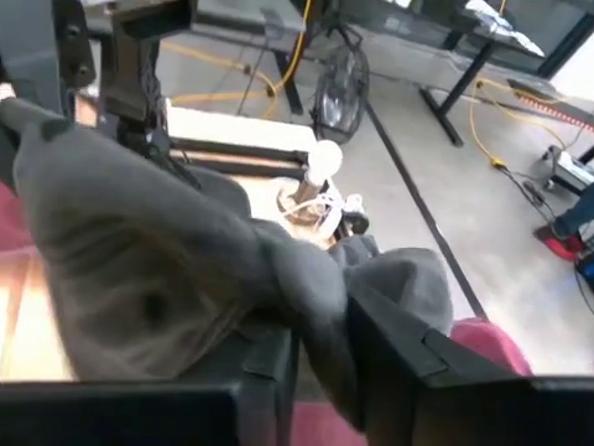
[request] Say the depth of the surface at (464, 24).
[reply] It's 254.6 centimeters away.
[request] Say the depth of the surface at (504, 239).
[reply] It's 258.9 centimeters away.
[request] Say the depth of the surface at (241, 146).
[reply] It's 82.0 centimeters away.
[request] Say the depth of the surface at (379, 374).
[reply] It's 7.5 centimeters away.
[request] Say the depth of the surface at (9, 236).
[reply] It's 52.4 centimeters away.
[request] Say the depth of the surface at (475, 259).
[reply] It's 234.9 centimeters away.
